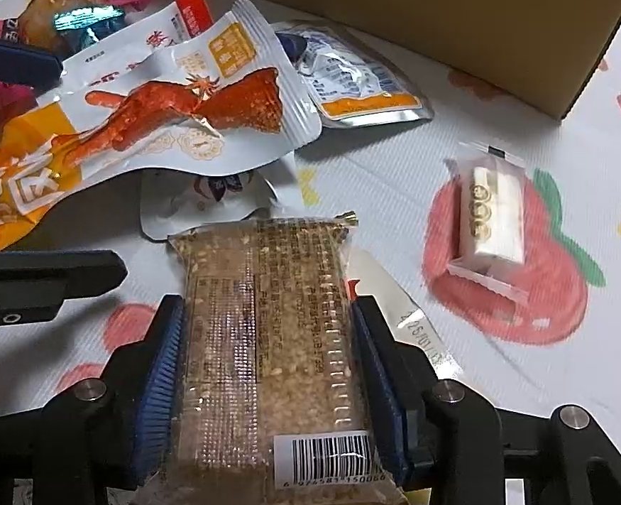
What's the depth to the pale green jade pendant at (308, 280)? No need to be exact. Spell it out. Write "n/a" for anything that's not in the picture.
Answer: n/a
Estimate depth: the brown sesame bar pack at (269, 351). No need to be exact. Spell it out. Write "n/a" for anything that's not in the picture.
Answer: Ten centimetres.
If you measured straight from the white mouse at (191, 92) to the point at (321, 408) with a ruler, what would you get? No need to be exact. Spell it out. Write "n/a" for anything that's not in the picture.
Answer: n/a
